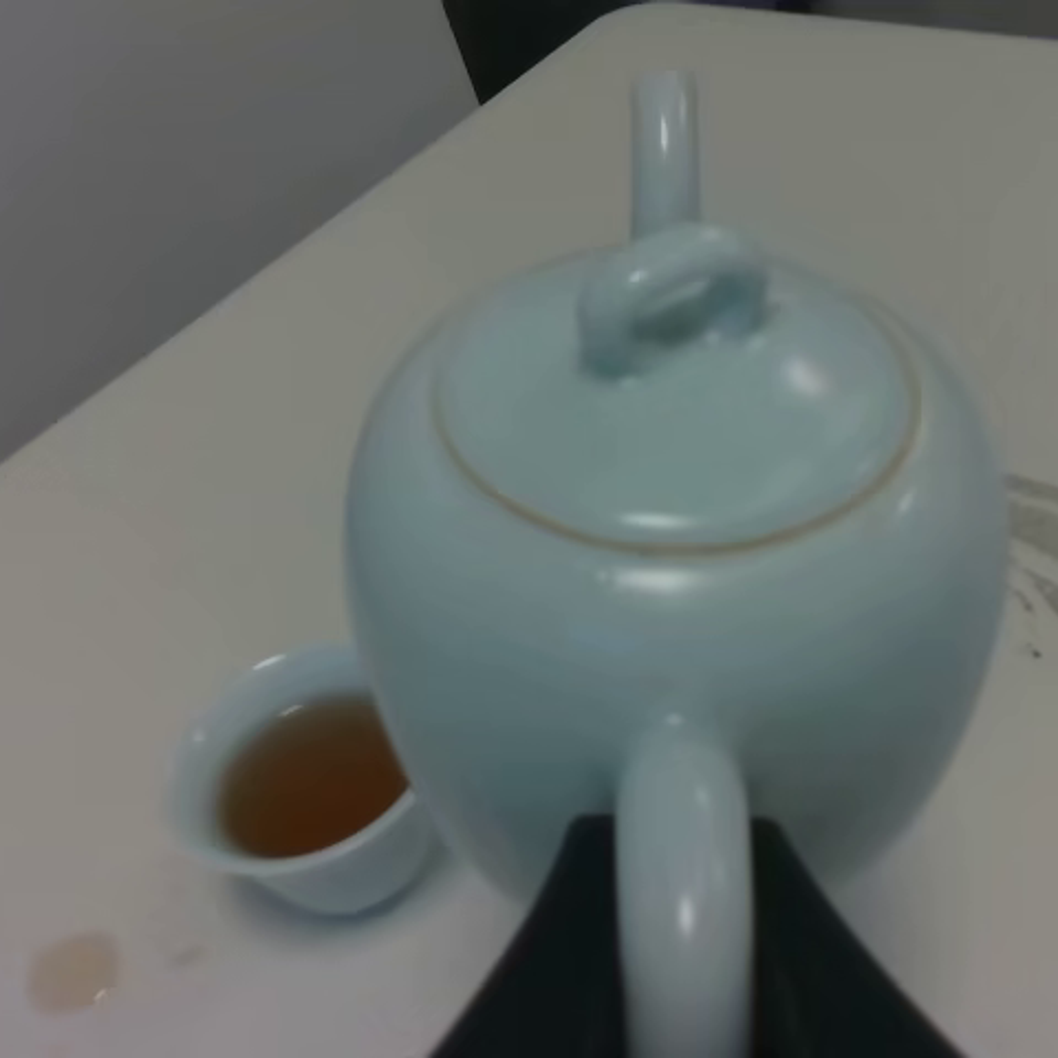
Estimate the small tea stain's real width, not how big it looks in the image. Answer in a sentence.
=> Measured across, the small tea stain comes to 2.0 centimetres.
For this image, determine the depth of the handle. Answer in a sentence.
=> The handle is at a depth of 9.1 centimetres.
If you measured straight from the small tea stain at [78, 968] to the handle at [684, 918] with a ruler, what would you get? Answer in a sentence.
=> The distance separating the small tea stain and the handle is roughly 24.2 centimetres.
